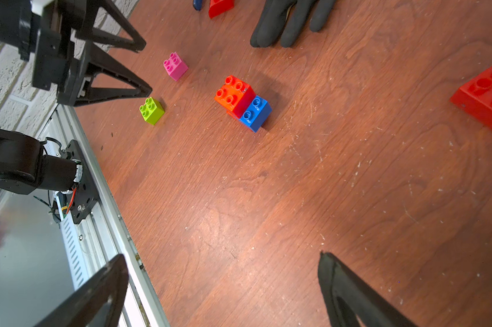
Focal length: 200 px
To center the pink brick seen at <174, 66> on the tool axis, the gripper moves 8.6 centimeters left and 5.9 centimeters up.
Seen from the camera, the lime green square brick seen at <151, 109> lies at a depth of 33.2 centimeters.
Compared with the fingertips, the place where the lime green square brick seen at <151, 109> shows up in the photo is higher.
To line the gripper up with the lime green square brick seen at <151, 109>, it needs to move 12.6 centimeters left.
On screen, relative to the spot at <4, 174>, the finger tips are lower.
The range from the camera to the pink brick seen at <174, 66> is 33.1 centimeters.
